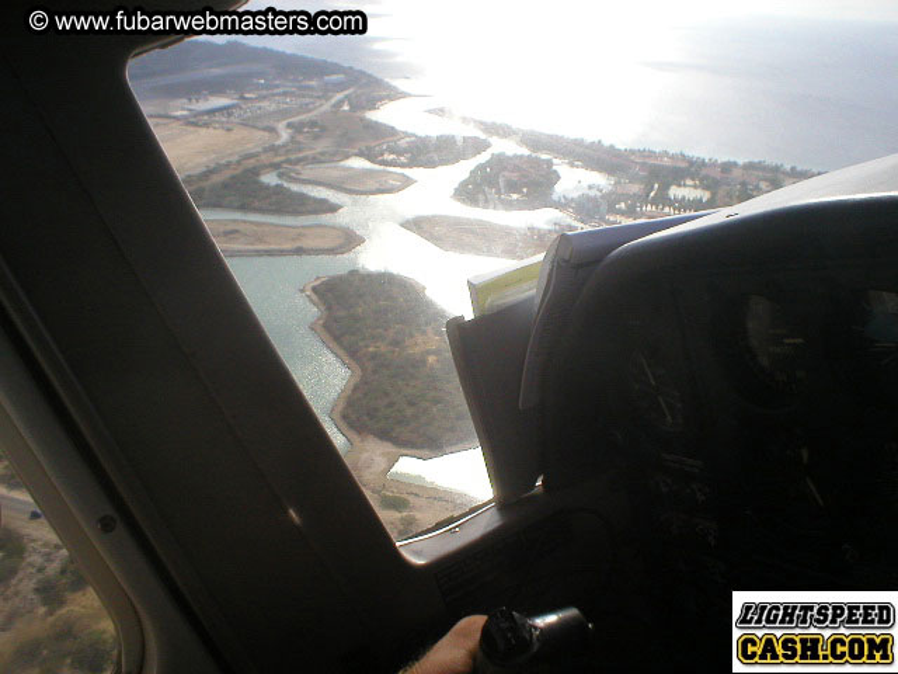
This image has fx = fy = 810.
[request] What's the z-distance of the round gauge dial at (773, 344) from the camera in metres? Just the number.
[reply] 0.630
